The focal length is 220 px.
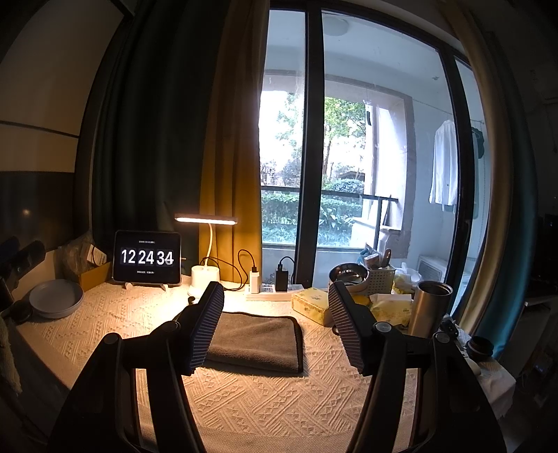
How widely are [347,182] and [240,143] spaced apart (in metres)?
1.83

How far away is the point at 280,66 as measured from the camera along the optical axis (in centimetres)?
74.6

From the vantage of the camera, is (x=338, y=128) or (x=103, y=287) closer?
(x=103, y=287)

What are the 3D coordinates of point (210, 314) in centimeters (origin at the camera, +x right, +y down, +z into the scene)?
(-3.2, 4.2, 9.5)

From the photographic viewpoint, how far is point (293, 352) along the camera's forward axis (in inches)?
15.06

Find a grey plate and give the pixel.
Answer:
(55, 299)

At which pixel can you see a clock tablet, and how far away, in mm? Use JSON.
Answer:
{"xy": [147, 257], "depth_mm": 624}

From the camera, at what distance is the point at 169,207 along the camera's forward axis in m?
0.66

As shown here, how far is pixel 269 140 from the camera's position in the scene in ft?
2.65

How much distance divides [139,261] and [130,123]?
0.50 m

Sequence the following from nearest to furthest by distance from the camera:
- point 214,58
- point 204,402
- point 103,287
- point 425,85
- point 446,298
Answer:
point 204,402 < point 446,298 < point 103,287 < point 214,58 < point 425,85

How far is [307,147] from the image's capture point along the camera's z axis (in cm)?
74.5

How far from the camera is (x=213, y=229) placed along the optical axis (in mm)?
680

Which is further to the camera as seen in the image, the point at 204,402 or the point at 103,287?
the point at 103,287

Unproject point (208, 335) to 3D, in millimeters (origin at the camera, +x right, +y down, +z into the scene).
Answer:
(-32, 50, 88)

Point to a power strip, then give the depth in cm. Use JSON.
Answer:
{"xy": [271, 289], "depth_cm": 65.8}

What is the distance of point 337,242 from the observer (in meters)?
2.39

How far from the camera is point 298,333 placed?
0.46 m

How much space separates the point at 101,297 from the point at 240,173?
0.58 metres

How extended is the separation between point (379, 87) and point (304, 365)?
251.7 cm

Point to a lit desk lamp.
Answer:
(204, 280)

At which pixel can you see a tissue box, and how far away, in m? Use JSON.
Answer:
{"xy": [312, 305], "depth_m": 0.520}
